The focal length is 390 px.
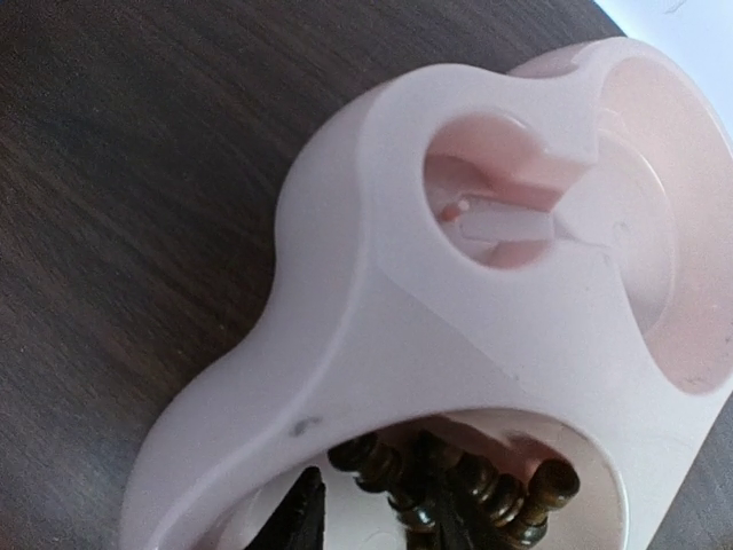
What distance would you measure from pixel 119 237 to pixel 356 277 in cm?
8.2

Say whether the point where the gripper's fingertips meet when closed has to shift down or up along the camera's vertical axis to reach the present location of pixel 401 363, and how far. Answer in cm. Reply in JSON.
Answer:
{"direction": "up", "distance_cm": 4.0}

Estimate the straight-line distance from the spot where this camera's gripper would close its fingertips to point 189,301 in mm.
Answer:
74

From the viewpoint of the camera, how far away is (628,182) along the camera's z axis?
0.472 ft

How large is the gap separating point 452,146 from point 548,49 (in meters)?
0.128

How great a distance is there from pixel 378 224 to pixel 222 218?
63 millimetres

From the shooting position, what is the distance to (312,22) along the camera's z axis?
0.394 ft

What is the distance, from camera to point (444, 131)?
2.99 inches

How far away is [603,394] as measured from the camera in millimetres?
79

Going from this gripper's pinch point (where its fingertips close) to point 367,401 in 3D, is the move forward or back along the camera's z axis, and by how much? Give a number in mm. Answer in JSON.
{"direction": "back", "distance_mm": 30}

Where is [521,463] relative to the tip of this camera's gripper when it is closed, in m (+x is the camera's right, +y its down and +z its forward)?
(0.040, -0.003, 0.003)

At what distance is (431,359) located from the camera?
6.6 cm

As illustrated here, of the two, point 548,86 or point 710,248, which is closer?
point 548,86

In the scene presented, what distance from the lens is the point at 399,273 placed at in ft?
0.217

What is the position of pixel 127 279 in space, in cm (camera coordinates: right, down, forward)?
(-7.4, -0.2, 9.8)

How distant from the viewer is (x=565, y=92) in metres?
0.083

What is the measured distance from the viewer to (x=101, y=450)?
9.0cm

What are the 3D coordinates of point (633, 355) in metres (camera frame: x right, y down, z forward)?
(0.066, 0.018, 0.083)

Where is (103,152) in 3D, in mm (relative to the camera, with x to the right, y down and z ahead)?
(-87, -43, 97)

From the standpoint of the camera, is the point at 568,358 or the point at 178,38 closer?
the point at 568,358

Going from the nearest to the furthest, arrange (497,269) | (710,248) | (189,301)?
1. (497,269)
2. (189,301)
3. (710,248)

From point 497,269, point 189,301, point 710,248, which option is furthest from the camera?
point 710,248

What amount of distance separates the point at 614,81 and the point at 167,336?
0.168 meters

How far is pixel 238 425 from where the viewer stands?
0.060m

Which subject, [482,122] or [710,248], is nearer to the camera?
[482,122]

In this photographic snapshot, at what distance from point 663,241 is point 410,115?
0.154 m

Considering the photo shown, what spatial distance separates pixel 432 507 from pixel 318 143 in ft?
0.320
